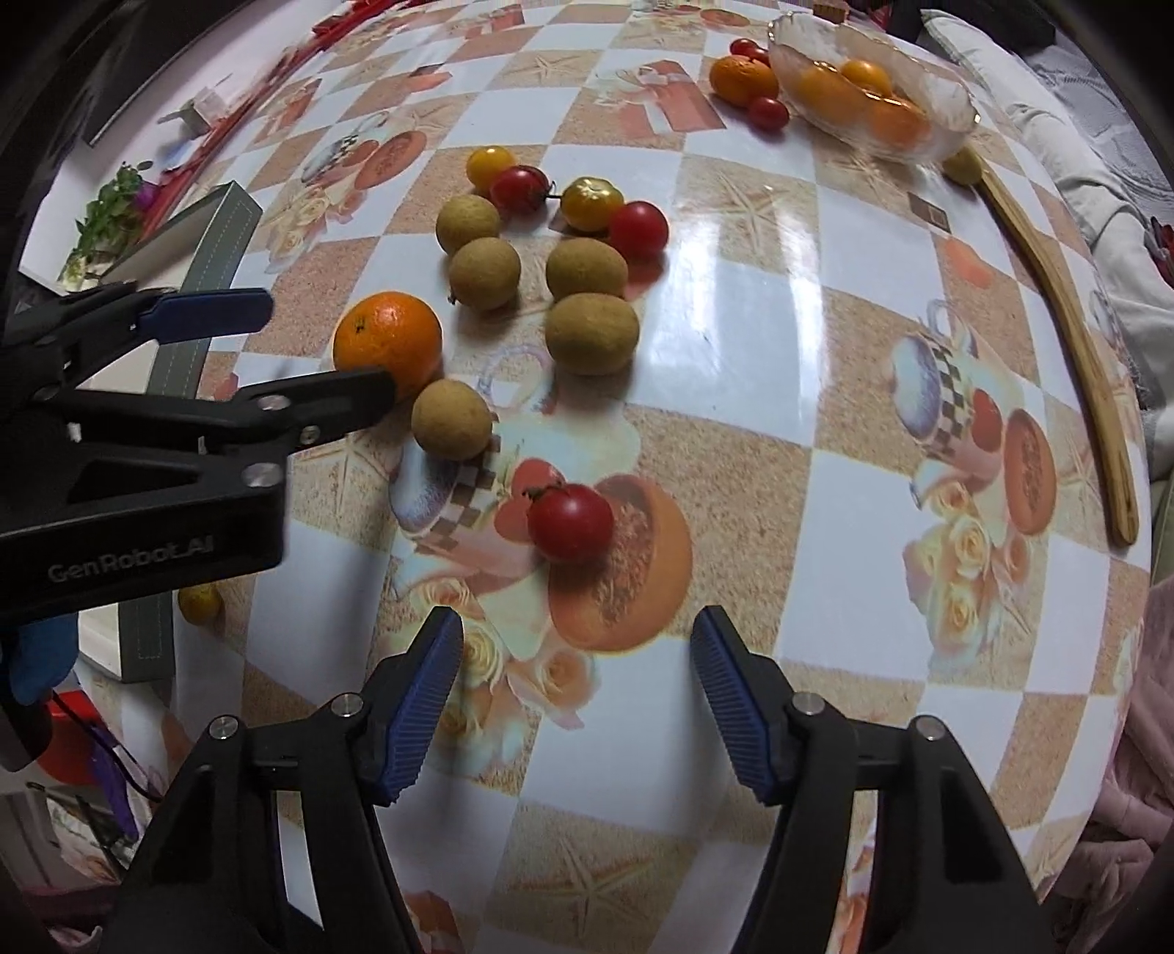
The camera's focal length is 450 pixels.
Prompt: If someone at the camera is told to take the rightmost of the two, which do they pick, the red cherry tomato seen at <572, 521> or the tangerine seen at <393, 329>?
Response: the red cherry tomato

Prompt: To separate the tangerine seen at <393, 329> from the red cherry tomato seen at <572, 521> by inserting the gripper between them, on which side of the red cherry tomato seen at <572, 521> does it enter in the image, left or right?
Response: left

Prompt: If the photo is trimmed a little at a time from the top, which of the red cherry tomato seen at <572, 521> or the tangerine seen at <393, 329> gets cut off first?
Response: the tangerine

